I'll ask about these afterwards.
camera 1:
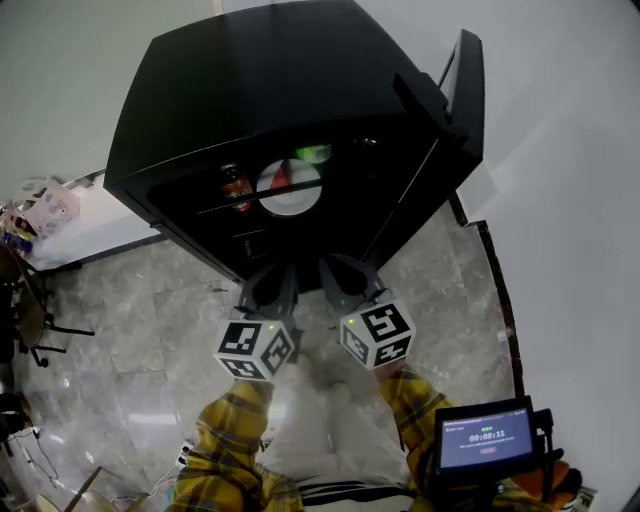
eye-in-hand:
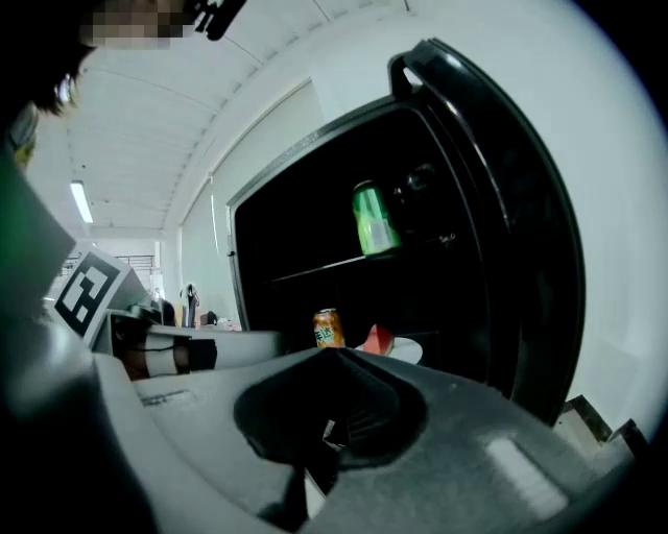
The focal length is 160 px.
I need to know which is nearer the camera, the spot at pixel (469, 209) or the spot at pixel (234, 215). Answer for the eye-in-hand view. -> That's the spot at pixel (469, 209).
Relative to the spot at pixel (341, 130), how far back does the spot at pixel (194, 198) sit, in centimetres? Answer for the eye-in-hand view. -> Looks like 176.3cm.
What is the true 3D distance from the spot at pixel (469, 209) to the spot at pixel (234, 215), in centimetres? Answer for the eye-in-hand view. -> Roughly 33.0cm.
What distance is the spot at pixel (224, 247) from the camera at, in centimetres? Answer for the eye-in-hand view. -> Estimated at 144.3cm.
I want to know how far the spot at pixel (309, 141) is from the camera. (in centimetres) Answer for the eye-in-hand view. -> The camera is 17.0cm from the spot at pixel (309, 141).
